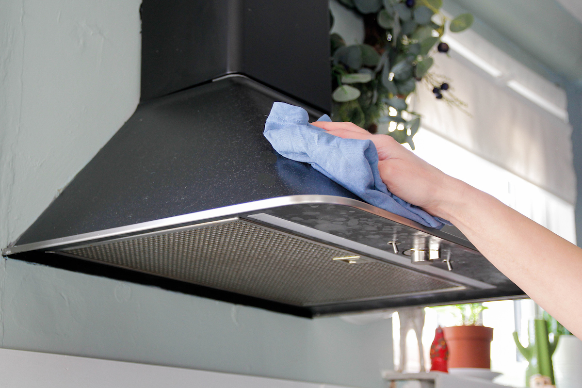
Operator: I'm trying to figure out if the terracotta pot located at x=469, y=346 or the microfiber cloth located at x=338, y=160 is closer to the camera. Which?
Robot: The microfiber cloth
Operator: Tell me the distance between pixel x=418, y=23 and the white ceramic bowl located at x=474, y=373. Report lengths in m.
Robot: 0.75 m
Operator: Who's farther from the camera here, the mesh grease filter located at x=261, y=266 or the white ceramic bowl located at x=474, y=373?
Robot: The white ceramic bowl
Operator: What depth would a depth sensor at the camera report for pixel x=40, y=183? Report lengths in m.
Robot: 1.18 m
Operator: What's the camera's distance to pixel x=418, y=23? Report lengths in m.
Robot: 1.62 m
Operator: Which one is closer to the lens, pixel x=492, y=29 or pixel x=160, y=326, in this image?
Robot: Pixel x=160, y=326
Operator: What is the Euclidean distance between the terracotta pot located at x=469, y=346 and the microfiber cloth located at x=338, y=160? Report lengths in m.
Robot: 1.03 m
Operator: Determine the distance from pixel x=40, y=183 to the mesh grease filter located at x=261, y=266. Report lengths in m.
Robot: 0.32 m
